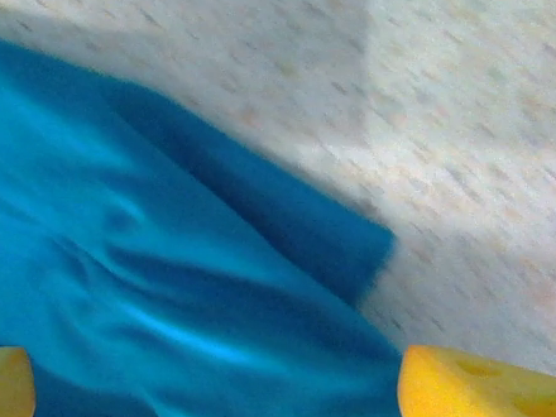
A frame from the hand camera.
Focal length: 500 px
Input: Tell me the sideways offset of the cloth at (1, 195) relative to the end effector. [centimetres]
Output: That's 5.9 centimetres left.
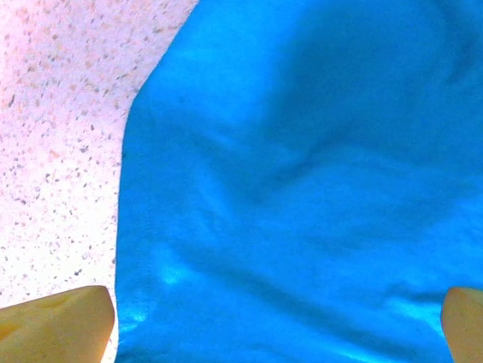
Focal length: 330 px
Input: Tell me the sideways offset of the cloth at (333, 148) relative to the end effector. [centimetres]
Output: That's 3.3 centimetres right.
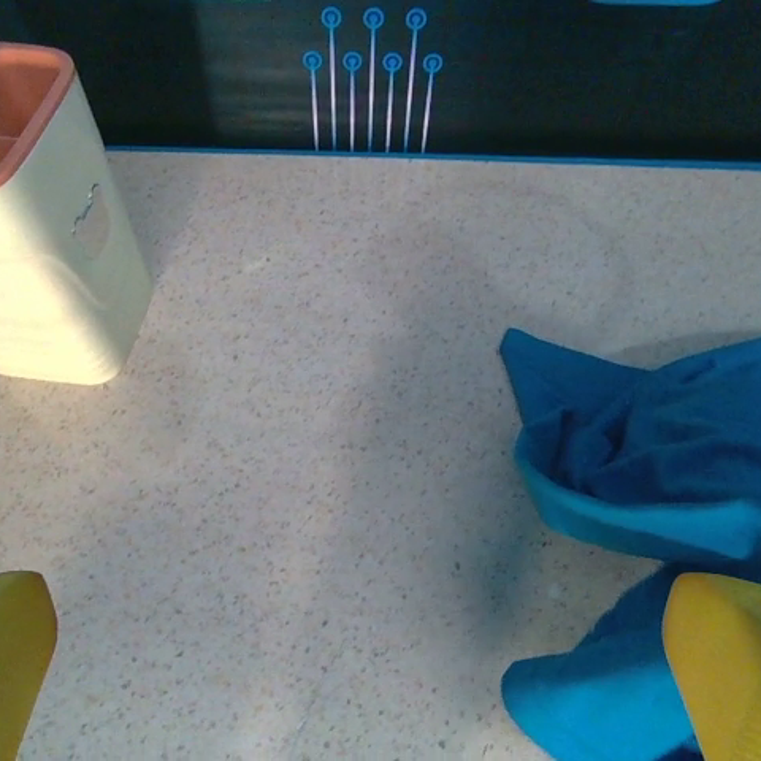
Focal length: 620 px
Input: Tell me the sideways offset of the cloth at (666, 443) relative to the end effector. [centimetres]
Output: That's 21.4 centimetres right.
